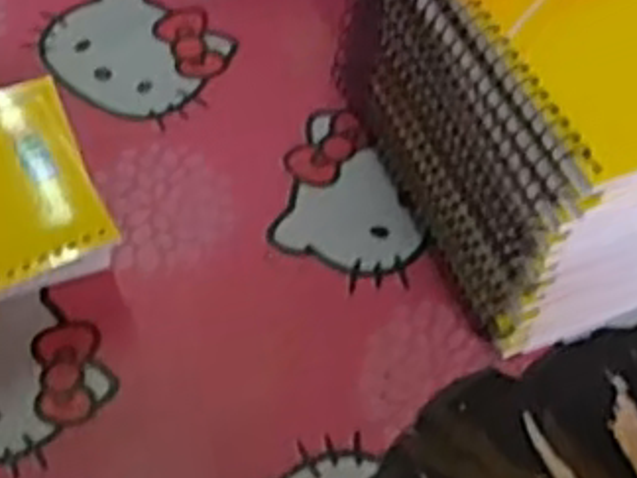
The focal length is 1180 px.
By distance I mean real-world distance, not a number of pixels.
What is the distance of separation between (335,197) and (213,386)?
10.3cm

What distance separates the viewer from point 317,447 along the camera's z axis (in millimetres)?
463

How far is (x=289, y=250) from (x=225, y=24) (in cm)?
12.8

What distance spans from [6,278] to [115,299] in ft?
0.19

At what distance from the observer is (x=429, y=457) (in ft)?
1.52

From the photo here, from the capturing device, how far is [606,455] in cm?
47.3

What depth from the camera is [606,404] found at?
48.2 centimetres

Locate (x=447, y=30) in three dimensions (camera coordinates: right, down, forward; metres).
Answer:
(0.046, -0.075, 0.426)

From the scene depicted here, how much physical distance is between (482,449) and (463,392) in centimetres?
2.4

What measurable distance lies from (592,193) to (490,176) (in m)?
0.05

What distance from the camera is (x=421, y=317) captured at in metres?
0.50

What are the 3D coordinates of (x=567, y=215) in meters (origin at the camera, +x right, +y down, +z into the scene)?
(0.081, -0.008, 0.396)

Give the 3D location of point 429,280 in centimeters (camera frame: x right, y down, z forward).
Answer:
(4.6, 1.7, 50.2)

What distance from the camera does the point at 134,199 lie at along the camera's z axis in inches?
20.28

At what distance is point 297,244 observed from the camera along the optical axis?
51.0 centimetres

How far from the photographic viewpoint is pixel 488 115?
1.373ft

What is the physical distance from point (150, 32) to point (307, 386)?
19.6cm

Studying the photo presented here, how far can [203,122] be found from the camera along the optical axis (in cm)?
53.9
